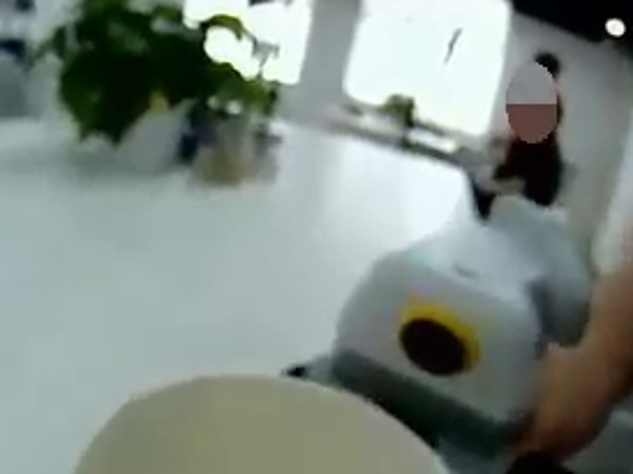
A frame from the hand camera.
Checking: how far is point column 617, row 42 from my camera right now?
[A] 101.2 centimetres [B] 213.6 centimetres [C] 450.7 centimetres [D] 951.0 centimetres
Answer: C
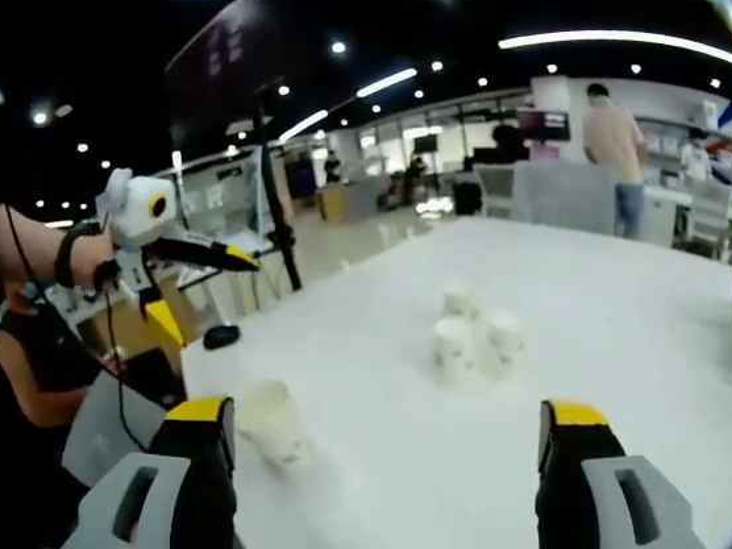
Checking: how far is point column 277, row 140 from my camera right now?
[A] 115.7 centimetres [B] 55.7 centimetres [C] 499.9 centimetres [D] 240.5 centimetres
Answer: C
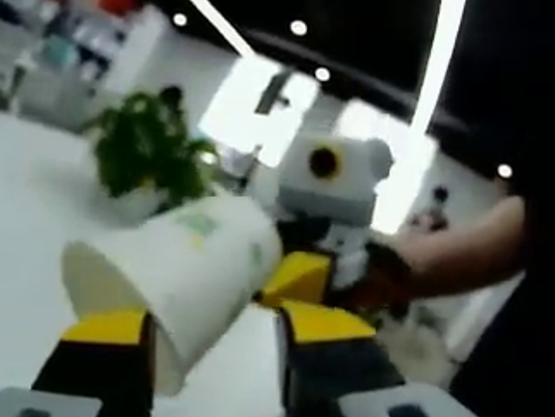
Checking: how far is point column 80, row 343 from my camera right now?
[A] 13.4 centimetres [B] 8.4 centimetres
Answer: B
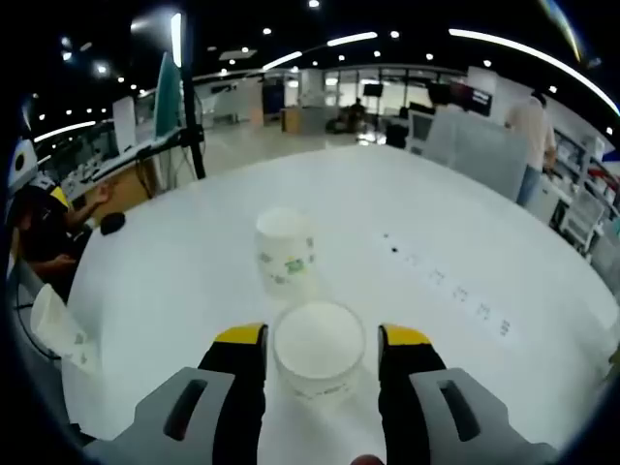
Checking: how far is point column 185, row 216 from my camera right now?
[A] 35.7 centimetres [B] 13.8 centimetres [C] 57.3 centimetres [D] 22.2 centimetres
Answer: A
